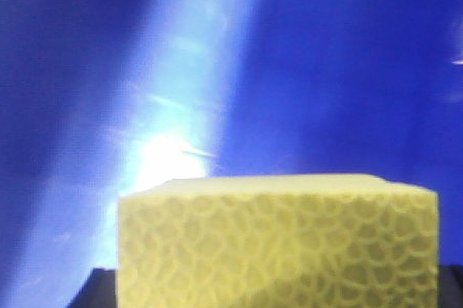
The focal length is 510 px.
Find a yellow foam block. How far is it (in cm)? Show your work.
Location: (276, 296)
Edges: (118, 301), (435, 301)
Span in pixels = 435 - 118 = 317 px
Physical span: about 5.4 cm
Distance = focal length * physical span / span in pixels = 510 * 5.4 / 317 = 8.7 cm
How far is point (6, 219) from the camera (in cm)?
25.2
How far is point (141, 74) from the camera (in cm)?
27.7
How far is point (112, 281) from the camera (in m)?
0.10
